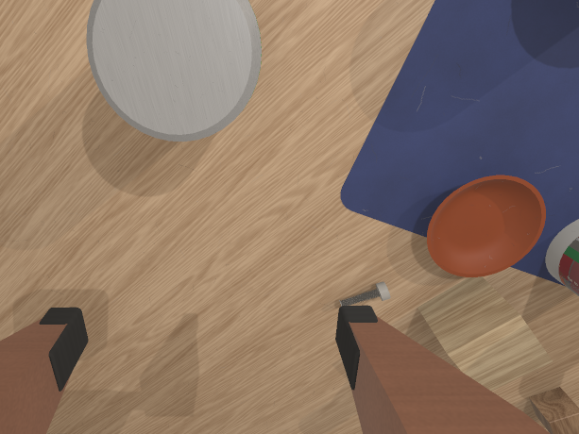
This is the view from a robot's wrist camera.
Say whether the block at x=558, y=413 is less than 22 centimeters from the pincer tips. (Y/N)
N

you're the gripper. is the cube at x=484, y=333 less than 60 centimeters from your fingertips? (Y/N)
Y

How do I get my jaws over to the can at x=175, y=62? Need all three directions. (Unit: centimeters)
1.9 centimeters to the left; 6.6 centimeters up; 8.6 centimeters forward

